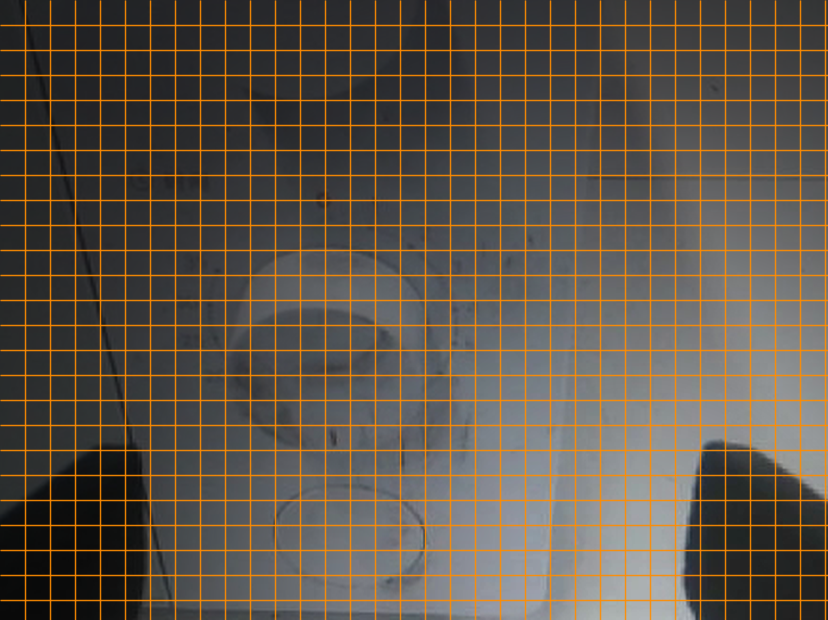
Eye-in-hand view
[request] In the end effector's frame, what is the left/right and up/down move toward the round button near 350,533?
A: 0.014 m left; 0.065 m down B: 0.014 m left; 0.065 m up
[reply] A
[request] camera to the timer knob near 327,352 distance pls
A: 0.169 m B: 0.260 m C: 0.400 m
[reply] A
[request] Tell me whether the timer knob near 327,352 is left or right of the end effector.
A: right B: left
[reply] B
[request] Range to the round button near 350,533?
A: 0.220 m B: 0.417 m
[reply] A
